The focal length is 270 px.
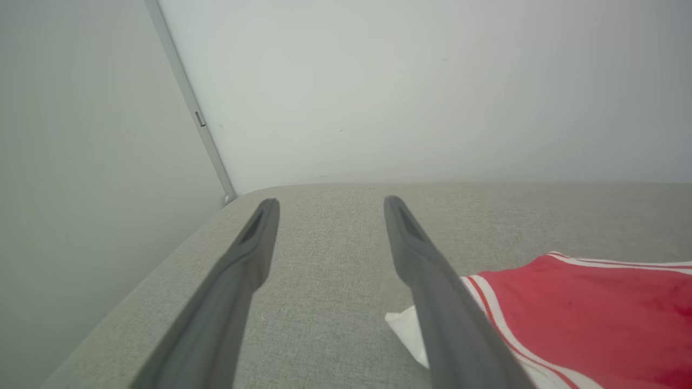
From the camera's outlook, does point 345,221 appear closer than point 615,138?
Yes

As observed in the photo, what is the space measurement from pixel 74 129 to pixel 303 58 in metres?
0.41

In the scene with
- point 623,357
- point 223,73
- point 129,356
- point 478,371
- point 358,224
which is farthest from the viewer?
point 223,73

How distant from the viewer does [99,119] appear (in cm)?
45.3

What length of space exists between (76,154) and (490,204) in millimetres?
642

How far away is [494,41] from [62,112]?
0.72 meters

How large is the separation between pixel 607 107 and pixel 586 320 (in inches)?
17.41

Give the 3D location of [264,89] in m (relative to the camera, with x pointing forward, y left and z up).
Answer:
(0.579, 0.175, 0.210)

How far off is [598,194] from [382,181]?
375mm

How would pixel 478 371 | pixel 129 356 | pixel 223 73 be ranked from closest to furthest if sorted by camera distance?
1. pixel 478 371
2. pixel 129 356
3. pixel 223 73

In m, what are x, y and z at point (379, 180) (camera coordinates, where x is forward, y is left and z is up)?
(0.614, -0.080, 0.011)

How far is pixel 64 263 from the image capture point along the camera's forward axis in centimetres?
40.2

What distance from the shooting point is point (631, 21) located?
1.207 ft

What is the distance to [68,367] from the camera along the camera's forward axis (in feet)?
0.76

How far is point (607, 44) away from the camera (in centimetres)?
38.9

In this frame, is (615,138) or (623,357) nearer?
(623,357)

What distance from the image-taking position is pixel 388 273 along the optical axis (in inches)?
9.86

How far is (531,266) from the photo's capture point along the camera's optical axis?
21.2 centimetres

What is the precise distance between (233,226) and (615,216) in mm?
468

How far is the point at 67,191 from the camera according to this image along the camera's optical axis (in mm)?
411

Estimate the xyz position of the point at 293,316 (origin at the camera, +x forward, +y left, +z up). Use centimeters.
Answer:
(22.8, 4.4, -11.4)

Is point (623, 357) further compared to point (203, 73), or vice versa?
point (203, 73)

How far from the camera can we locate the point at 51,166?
0.39m
